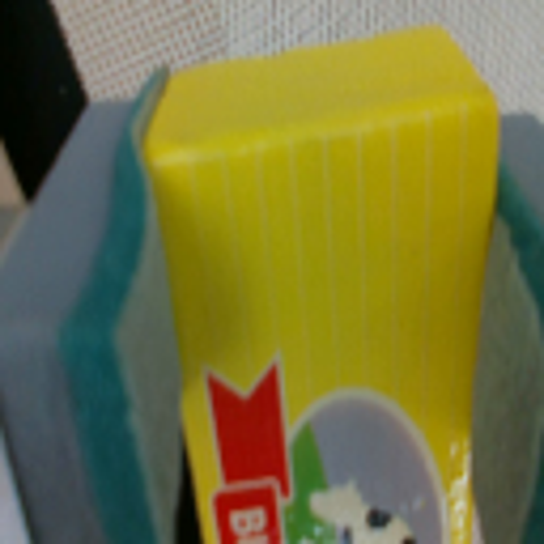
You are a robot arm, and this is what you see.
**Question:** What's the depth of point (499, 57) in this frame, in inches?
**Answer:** Measured from the camera, point (499, 57) is 6.1 inches away.

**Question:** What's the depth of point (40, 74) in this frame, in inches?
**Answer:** Measured from the camera, point (40, 74) is 5.9 inches away.

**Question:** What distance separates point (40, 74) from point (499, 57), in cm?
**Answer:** distance from point (40, 74) to point (499, 57) is roughly 13.4 centimeters

